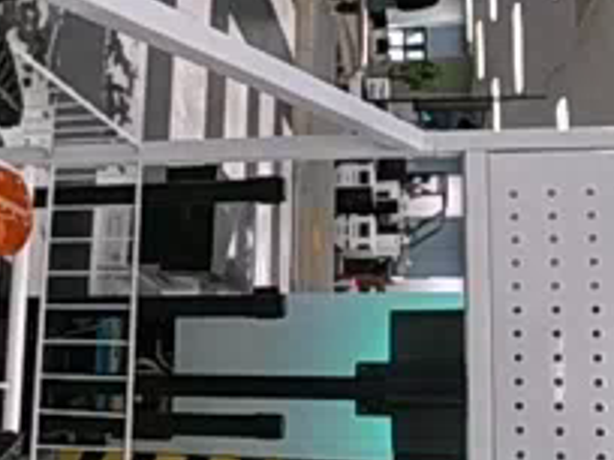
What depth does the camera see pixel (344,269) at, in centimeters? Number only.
733.5
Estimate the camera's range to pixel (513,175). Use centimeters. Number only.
46.0
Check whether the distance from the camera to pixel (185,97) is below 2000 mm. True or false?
false
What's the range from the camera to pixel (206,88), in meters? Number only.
3.834
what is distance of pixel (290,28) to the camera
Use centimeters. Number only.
641.9
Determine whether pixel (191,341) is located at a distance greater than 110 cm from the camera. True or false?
true
